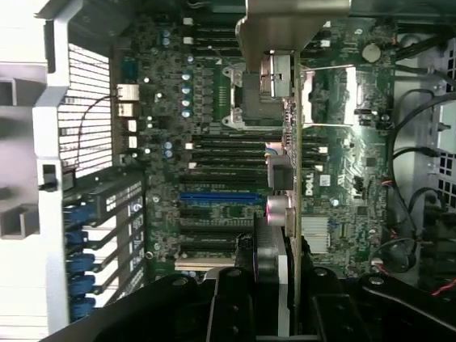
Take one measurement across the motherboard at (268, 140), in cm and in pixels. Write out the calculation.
Real span ≈ 29.6 cm
Edge pixels: (122, 144), (385, 138)
Apparent span = √((385 - 122)² + (144 - 138)²) = 263 px
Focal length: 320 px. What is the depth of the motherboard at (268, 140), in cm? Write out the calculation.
Depth = focal length · real span / apparent span = 320 · 29.6 / 263 = 36.0 cm
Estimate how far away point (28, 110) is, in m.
0.379
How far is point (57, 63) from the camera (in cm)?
22.7
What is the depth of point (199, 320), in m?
0.095
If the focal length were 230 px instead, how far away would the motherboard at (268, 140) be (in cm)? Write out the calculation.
Depth = focal length · real span / apparent span = 230 · 29.6 / 263 = 25.9 cm
